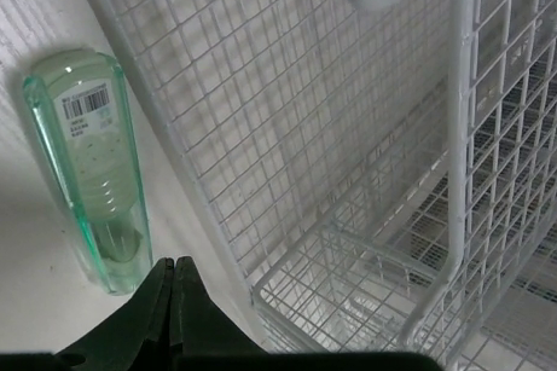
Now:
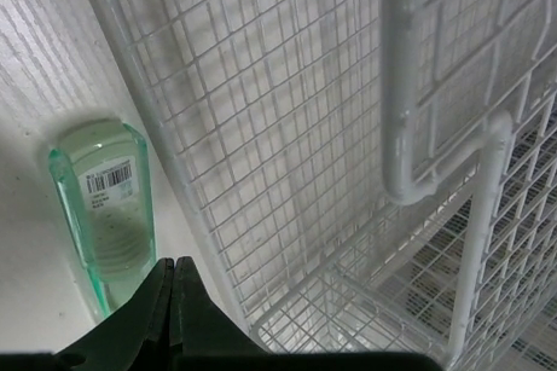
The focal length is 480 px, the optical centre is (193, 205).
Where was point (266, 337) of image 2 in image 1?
[268, 298]
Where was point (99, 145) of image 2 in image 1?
[72, 68]
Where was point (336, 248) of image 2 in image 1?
[331, 204]
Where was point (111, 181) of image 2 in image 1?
[89, 106]
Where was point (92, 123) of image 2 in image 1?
[64, 53]
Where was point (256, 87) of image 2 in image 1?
[229, 21]
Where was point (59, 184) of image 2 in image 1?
[36, 112]
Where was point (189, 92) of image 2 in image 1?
[159, 23]
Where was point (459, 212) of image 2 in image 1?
hidden
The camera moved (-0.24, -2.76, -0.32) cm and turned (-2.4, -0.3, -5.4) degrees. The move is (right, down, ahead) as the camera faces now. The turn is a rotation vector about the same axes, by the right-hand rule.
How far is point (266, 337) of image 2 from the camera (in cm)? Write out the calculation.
Same point in image 1: (268, 298)
Lens distortion: small
Corrected for the turn = (268, 298) rotated by (2.4, 0.3, 5.4) degrees = (262, 284)
Shift in y = 284 − 337 = -53 px
Pixels from centre = 284 − 205 = 79 px
Depth = (focal length × move down − pixels from centre × move ahead) ÷ shift = (480 × (-2.76) − 79 × (-0.32)) ÷ (-53) = (-1324.8 − (-25.28)) ÷ (-53) = -1299.52 ÷ (-53) = 24.5 cm
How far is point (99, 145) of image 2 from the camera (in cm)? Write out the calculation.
Same point in image 1: (72, 68)
Lens distortion: small
Corrected for the turn = (72, 68) rotated by (2.4, 0.3, 5.4) degrees = (88, 35)
Shift in y = 35 − 145 = -110 px
Pixels from centre = 35 − 205 = -170 px
Depth = (focal length × move down − pixels from centre × move ahead) ÷ shift = (480 × (-2.76) − (-170) × (-0.32)) ÷ (-110) = (-1324.8 − 54.4) ÷ (-110) = -1379.2 ÷ (-110) = 12.5 cm
